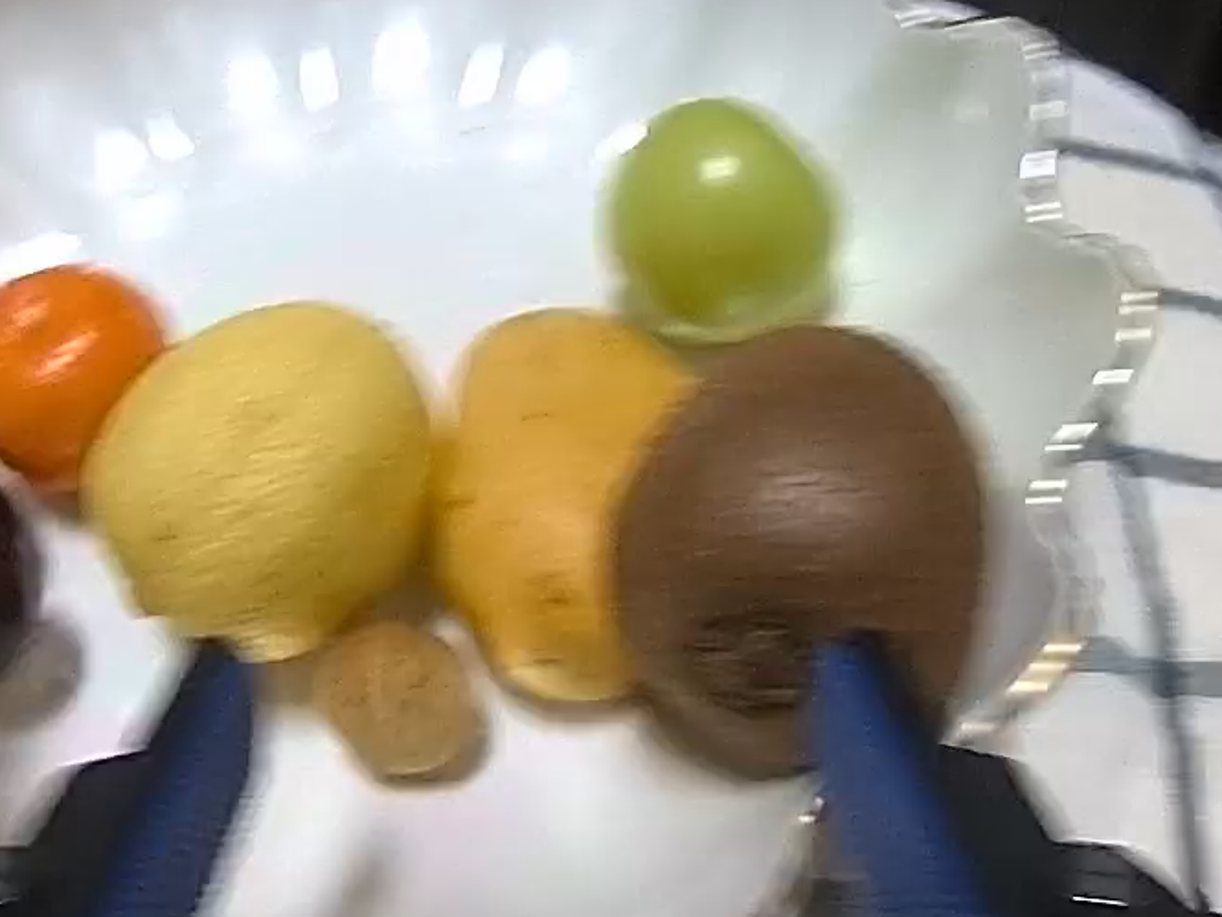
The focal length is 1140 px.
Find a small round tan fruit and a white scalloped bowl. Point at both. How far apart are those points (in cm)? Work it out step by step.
Small round tan fruit: pixel (390, 686), depth: about 17.2 cm
White scalloped bowl: pixel (359, 72), depth: about 29.1 cm
Offset in the image plane: about 12.8 cm
Depth offset = 29.1 - 17.2 = 11.9 cm
Total distance = sqrt(offset in the image plane^2 + depth offset^2) = sqrt(12.8^2 + 11.9^2) = 17.5 cm
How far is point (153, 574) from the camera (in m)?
0.162
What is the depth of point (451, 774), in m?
0.181
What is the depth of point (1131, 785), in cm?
17.8
